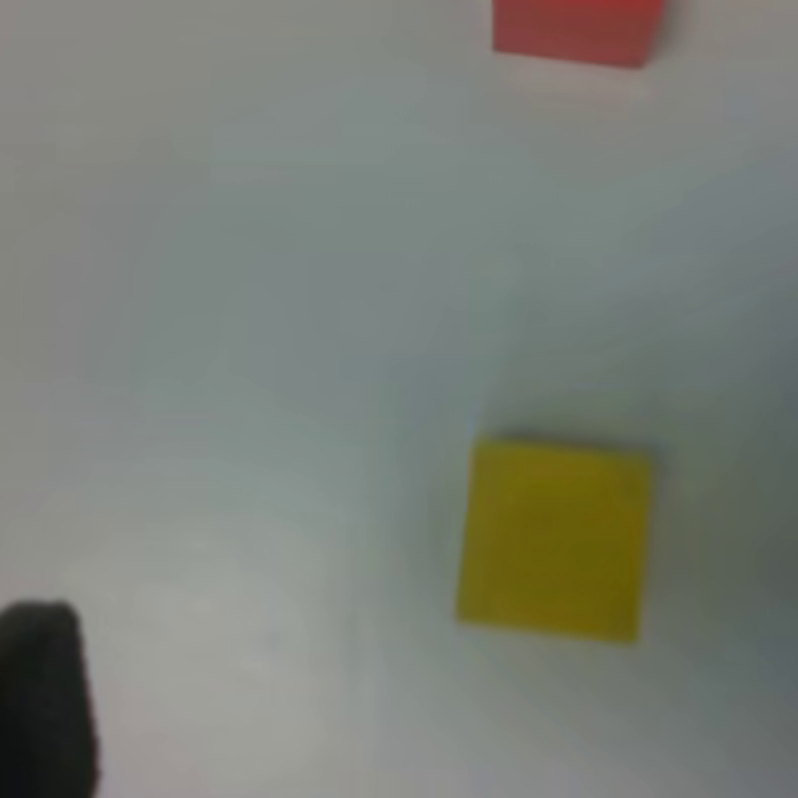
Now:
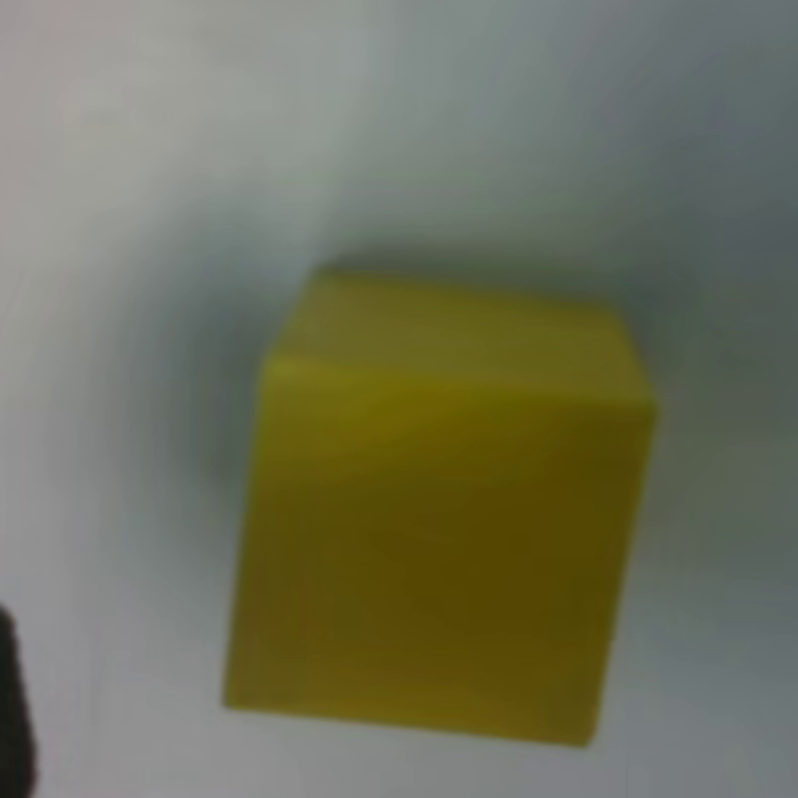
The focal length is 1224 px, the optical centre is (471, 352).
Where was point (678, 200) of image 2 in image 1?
[653, 406]
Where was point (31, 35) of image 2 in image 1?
[349, 337]
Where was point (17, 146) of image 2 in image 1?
[338, 387]
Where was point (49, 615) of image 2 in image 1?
[334, 634]
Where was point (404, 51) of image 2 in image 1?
[518, 340]
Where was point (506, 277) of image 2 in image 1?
[571, 446]
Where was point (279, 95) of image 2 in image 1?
[460, 361]
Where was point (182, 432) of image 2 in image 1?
[408, 529]
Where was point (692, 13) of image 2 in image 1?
[651, 320]
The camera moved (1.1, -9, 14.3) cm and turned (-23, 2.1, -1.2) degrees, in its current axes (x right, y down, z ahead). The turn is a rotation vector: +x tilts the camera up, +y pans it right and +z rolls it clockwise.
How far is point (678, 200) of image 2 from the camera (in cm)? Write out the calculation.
Same point in image 1: (653, 406)
Lens distortion: small
Corrected for the turn = (653, 406) rotated by (23, -2.1, 1.2) degrees = (621, -100)
Parallax in y = -100 - 200 = -300 px
Pixels from centre = -100 - 352 = -452 px
Depth = (focal length * move down - pixels from centre * move ahead) / parallax = (1224 * (-9) - (-452) * 14.3) / (-300) = (-11016 - (-6463.6)) / (-300) = -4552.4 / (-300) = 15.2 cm
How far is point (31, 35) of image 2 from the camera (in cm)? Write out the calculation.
Same point in image 1: (349, 337)
Lens distortion: small
Corrected for the turn = (349, 337) rotated by (23, -2.1, 1.2) degrees = (295, -190)
Parallax in x = 295 - 31 = 264 px
Pixels from centre = 295 - 471 = -176 px
Depth = (focal length * move right - pixels from centre * move ahead) / parallax = (1224 * 1.1 - (-176) * 14.3) / 264 = (1346.4 - (-2516.8)) / 264 = 3863.2 / 264 = 14.6 cm
